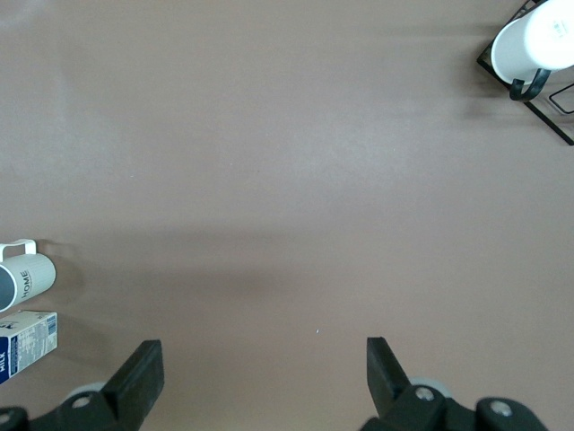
### Find the depth of pixel x=282, y=278. (Unit: cm) Just the number.
63.2

### Depth reading at pixel x=140, y=310 (cm)? Just the number.
64.6

### What is the direct line distance between pixel x=282, y=278 and pixel x=114, y=259 (cm)? Just the number.
31.4

### How far back from the lens is pixel x=413, y=69 (cm)? Just the number.
59.0

### does the camera sit more than 100 cm from pixel x=202, y=364
Nope

